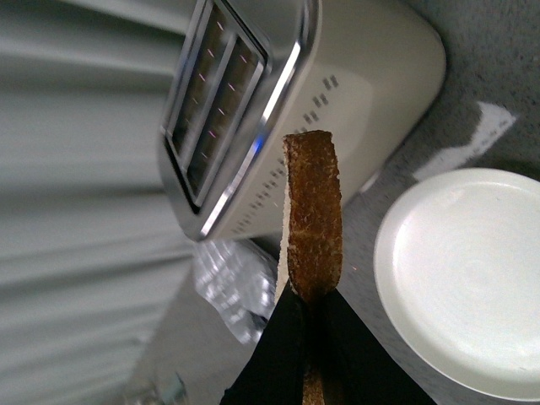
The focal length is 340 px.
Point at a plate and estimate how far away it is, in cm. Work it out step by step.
Pixel: (456, 259)
Endpoints: (456, 170), (456, 381)
Span in the image = 381 - 170 = 211 px
Actual span ~ 18.1 cm
Distance from the camera = focal length * actual span / span in the image = 340 * 18.1 / 211 = 29.2 cm
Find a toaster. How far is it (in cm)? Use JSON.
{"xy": [271, 69], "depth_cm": 20.8}
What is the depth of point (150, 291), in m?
0.73
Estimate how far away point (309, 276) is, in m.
0.09
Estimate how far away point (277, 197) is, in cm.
29.6
